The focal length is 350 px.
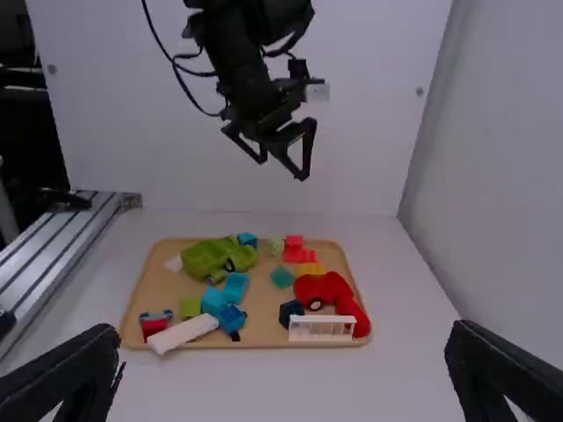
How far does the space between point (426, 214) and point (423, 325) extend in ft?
0.927

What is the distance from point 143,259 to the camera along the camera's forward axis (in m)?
0.651

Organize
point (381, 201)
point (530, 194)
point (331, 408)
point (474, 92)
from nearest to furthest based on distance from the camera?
point (331, 408) → point (530, 194) → point (474, 92) → point (381, 201)

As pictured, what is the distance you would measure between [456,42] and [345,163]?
1.055ft

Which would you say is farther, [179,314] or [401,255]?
[401,255]

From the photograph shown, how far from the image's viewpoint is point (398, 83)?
0.713m

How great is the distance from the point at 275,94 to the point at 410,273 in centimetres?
45.7

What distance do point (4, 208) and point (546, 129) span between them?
53.51 inches

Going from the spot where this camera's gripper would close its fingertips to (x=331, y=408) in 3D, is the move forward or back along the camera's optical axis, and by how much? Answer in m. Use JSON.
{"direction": "forward", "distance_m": 0.334}

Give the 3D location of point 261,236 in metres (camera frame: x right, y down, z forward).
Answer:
(-0.046, 0.046, 0.755)

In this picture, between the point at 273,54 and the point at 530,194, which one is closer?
the point at 273,54

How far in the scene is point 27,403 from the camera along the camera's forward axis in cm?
6.3

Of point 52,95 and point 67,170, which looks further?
point 67,170

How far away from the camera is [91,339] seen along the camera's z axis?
0.270ft

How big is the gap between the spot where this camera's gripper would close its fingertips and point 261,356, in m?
0.427

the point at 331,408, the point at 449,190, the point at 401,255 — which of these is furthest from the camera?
the point at 401,255

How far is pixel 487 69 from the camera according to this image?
576 mm

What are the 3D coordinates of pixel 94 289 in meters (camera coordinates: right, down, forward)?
(-0.315, 0.125, 0.574)

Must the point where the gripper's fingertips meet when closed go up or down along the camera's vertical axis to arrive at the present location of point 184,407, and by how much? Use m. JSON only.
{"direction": "down", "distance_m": 0.199}

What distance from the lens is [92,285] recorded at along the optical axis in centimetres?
58.2

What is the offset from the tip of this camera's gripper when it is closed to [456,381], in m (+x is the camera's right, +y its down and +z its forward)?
(0.046, 0.010, -0.004)

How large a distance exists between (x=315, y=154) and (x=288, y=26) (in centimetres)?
41.1

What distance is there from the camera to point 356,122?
0.749 m

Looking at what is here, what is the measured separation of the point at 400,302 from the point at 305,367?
0.738ft

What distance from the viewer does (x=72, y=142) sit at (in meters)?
0.739

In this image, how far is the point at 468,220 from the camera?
0.611 m

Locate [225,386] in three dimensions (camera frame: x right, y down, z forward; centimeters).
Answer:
(-7.4, 22.2, 44.4)
